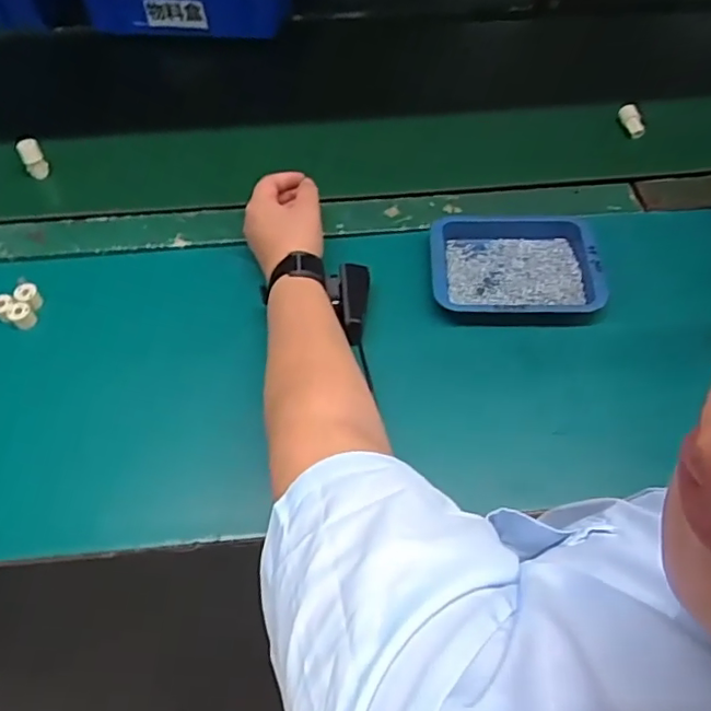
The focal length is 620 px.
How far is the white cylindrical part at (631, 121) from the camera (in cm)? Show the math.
Edge pixels: (623, 105), (640, 137)
Physical span ≈ 4.4 cm
Span in the image = √((640 - 623)² + (137 - 105)²) = 36 px
Distance from the camera = focal length · physical span / span in the image = 620 · 4.4 / 36 = 75.8 cm
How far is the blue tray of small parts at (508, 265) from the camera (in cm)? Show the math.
Edge pixels: (430, 265), (602, 265)
Physical span ≈ 16.7 cm
Span in the image = 602 - 430 = 172 px
Distance from the camera = focal length · physical span / span in the image = 620 · 16.7 / 172 = 60.2 cm
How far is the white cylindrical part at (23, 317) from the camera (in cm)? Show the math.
Edge pixels: (5, 316), (37, 316)
Physical span ≈ 3.0 cm
Span in the image = 37 - 5 = 32 px
Distance from the camera = focal length · physical span / span in the image = 620 · 3.0 / 32 = 58.1 cm
